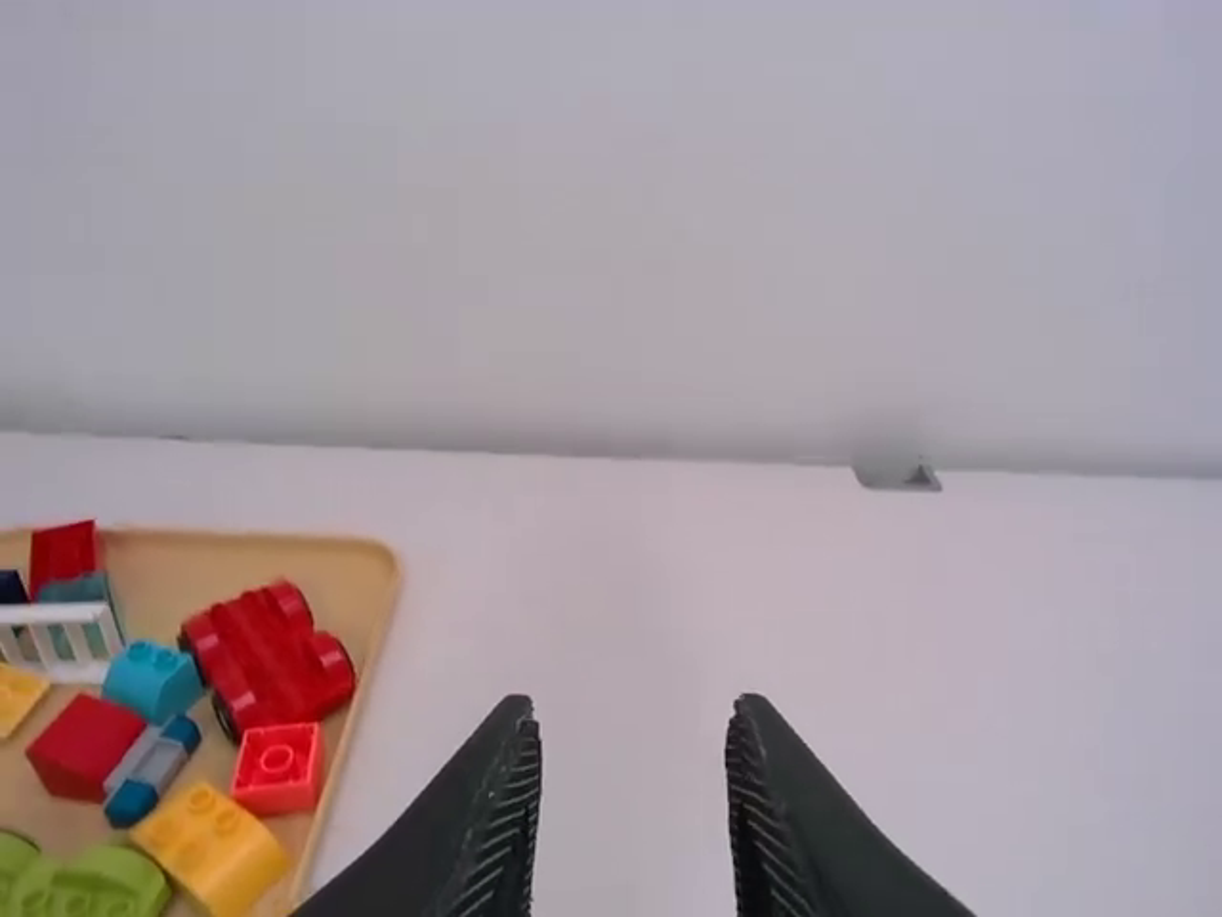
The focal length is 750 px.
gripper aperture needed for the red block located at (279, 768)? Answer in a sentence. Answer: The width across the red block located at (279, 768) works out to 4 centimeters.
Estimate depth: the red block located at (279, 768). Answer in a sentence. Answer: In camera coordinates, the red block located at (279, 768) has a depth of 32 centimeters.
